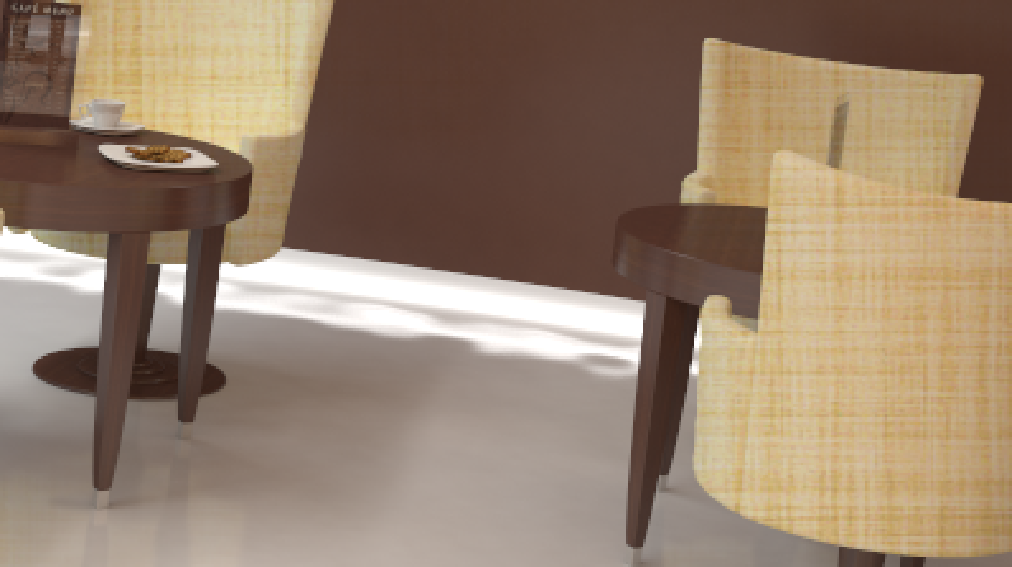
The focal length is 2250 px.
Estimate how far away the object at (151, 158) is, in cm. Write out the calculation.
Edges: (101, 154), (215, 161)
Actual size ≈ 24.8 cm
Size in pixels = √((215 - 101)² + (161 - 154)²) = 114 px
Distance from the camera = focal length × actual size / size in pixels = 2250 × 24.8 / 114 = 489.5 cm
